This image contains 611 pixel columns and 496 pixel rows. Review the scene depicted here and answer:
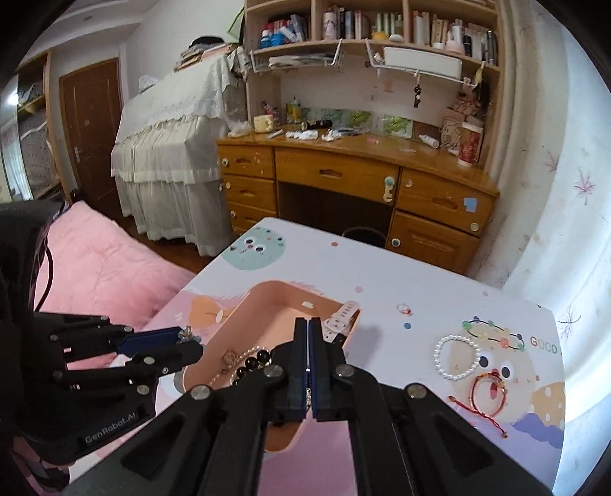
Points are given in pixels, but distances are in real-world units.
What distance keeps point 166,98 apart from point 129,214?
4.343 ft

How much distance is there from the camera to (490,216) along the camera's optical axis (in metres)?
0.58

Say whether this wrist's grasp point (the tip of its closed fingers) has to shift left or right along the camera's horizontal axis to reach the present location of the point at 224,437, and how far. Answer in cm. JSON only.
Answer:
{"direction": "left", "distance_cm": 2.3}

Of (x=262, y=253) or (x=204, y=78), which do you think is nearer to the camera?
(x=262, y=253)

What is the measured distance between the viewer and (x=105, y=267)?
22.12 inches

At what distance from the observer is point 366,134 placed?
96.0 centimetres

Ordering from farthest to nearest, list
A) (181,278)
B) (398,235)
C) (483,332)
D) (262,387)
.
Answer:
(398,235) > (181,278) > (483,332) > (262,387)

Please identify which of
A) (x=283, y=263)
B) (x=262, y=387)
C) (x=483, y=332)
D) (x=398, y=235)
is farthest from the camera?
(x=398, y=235)

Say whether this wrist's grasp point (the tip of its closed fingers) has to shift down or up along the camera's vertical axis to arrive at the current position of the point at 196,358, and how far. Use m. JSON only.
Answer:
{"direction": "down", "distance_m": 0.035}

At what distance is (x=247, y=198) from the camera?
1.08m

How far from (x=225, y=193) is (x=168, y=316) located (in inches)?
42.36

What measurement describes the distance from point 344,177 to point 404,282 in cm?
54.9

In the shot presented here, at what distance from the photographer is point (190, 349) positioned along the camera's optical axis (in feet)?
0.47

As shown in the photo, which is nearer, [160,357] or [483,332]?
[160,357]

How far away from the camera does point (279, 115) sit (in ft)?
3.79

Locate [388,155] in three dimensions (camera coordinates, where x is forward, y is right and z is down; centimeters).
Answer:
(67.1, 26.5, -34.7)

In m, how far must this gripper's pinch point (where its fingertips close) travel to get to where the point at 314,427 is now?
0.15

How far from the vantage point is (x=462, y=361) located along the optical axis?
23.5cm

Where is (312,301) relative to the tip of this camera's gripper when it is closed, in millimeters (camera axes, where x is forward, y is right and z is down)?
(151, 6, 10)

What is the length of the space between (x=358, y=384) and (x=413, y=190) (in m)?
0.75

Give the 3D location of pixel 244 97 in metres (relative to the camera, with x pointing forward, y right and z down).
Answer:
(1.009, -0.339, -0.897)

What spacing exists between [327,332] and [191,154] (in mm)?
1136

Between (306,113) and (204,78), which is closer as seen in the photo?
(204,78)

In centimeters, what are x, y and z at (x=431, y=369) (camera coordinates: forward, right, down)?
(23.4, 15.2, 13.0)

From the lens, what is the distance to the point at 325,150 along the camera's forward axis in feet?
2.46

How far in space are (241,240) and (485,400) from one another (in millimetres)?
480

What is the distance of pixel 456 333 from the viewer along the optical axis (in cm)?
26.8
